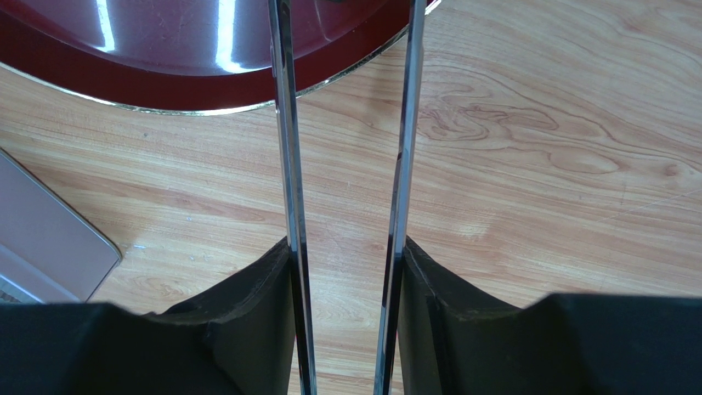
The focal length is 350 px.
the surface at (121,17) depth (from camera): 163 millimetres
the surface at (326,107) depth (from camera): 190 millimetres
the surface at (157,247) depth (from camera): 261 millimetres
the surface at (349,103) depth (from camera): 189 millimetres
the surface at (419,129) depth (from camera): 197 millimetres
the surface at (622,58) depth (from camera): 170 millimetres
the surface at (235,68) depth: 175 millimetres
